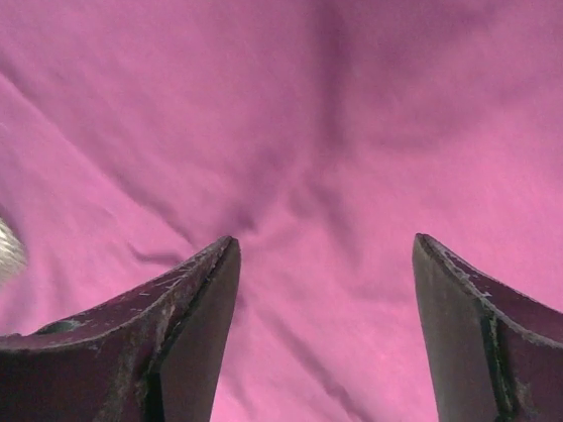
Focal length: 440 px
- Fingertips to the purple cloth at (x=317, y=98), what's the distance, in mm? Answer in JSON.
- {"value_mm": 71}
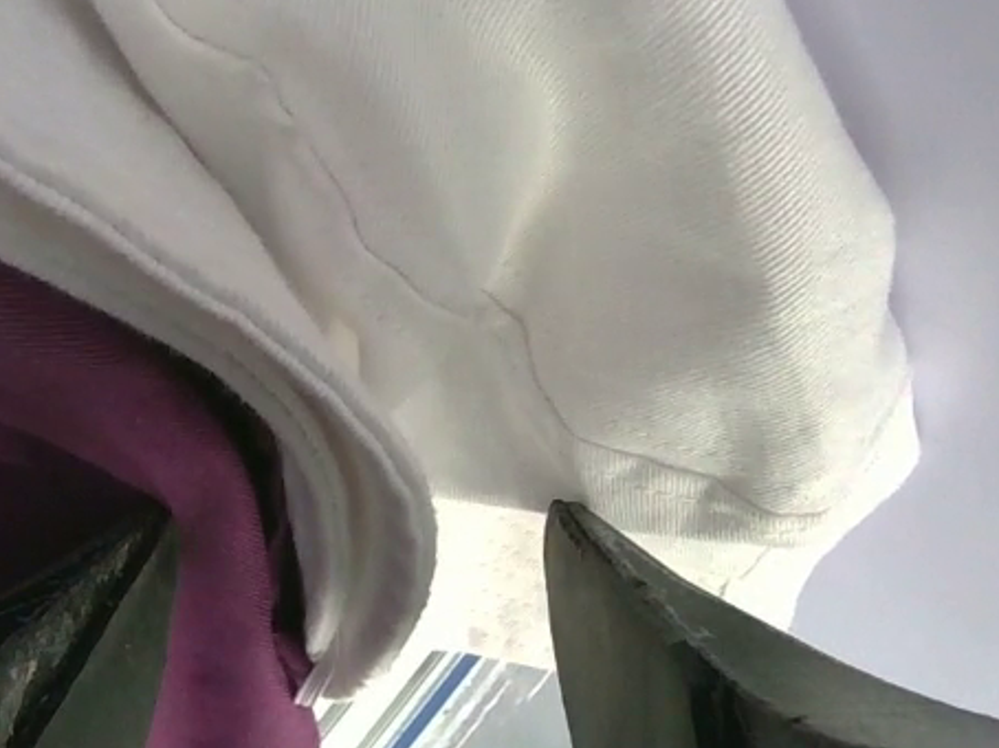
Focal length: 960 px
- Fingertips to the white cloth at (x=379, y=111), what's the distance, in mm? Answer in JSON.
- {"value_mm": 66}
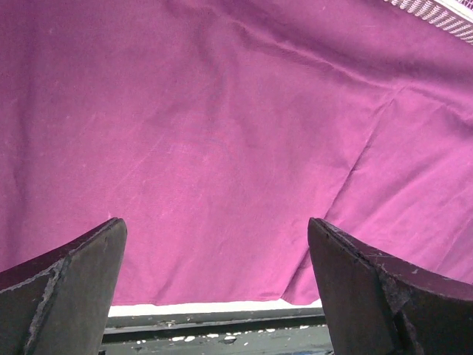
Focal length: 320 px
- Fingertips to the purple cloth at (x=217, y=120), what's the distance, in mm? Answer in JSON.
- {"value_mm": 132}
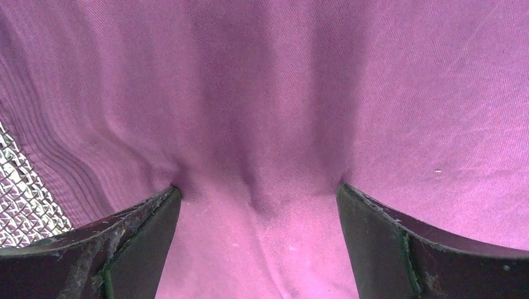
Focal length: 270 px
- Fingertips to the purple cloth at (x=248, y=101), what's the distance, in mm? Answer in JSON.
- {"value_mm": 51}
